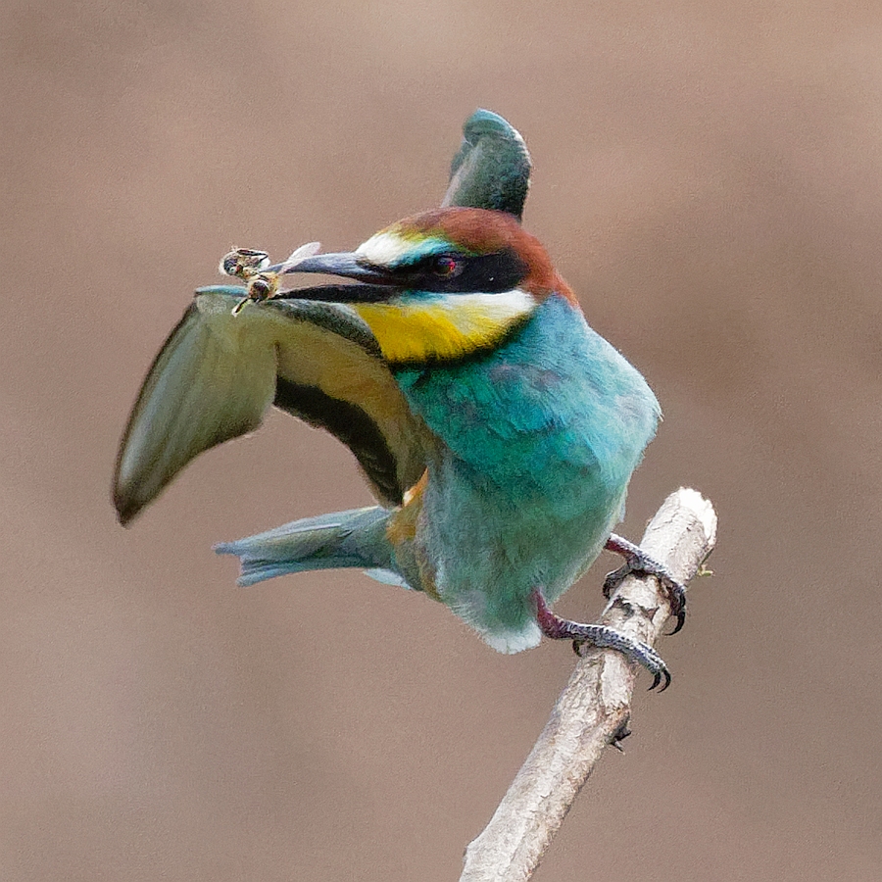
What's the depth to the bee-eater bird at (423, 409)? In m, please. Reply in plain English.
The bee-eater bird at (423, 409) has a depth from the camera of 0.485 metres.

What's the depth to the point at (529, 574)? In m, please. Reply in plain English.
The point at (529, 574) has a depth from the camera of 0.525 metres.

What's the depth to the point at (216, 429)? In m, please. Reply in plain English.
The point at (216, 429) has a depth from the camera of 0.505 metres.

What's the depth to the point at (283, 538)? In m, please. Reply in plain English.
The point at (283, 538) has a depth from the camera of 0.547 metres.

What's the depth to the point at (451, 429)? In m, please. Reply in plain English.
The point at (451, 429) has a depth from the camera of 0.487 metres.

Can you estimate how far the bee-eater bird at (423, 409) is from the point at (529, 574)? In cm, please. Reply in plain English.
The direct distance between the point at (529, 574) and the bee-eater bird at (423, 409) works out to 6.7 centimetres.

